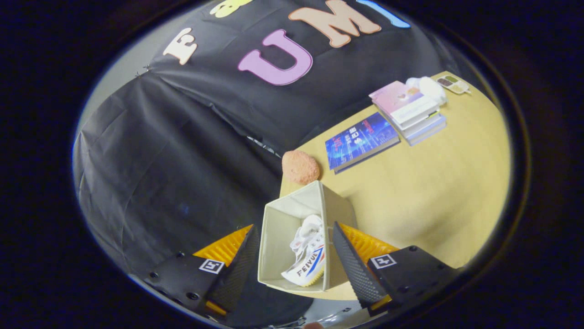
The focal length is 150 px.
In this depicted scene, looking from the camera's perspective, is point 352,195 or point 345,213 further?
point 352,195

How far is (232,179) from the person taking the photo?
68.6 centimetres

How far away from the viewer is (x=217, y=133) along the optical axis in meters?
0.704

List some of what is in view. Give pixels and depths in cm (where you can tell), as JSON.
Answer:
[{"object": "white shoe", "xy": [308, 256]}, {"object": "yellow table", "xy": [433, 196]}, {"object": "cream fabric storage box", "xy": [278, 228], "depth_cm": 39.4}, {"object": "small tray", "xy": [453, 84]}, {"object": "blue book", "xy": [360, 141], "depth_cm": 47.2}]

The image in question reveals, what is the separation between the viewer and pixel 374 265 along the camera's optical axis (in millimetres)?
60

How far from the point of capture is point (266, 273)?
279mm

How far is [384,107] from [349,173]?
289 millimetres

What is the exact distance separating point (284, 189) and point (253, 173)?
22.7cm

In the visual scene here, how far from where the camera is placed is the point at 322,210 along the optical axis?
0.852 feet

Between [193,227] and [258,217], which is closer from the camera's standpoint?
[193,227]

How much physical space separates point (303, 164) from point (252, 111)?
18.71 inches

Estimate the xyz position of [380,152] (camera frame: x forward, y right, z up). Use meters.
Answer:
(0.431, 0.276, 0.066)

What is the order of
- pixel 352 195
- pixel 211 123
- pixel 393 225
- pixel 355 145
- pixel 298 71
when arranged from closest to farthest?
1. pixel 393 225
2. pixel 352 195
3. pixel 355 145
4. pixel 298 71
5. pixel 211 123

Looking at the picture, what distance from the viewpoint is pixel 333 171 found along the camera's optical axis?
53.7 centimetres

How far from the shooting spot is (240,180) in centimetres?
72.2

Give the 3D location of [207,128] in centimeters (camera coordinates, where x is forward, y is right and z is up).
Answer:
(67.2, -46.9, 25.3)

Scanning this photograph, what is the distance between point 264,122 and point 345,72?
20.86 inches

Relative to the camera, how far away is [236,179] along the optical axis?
2.309 ft
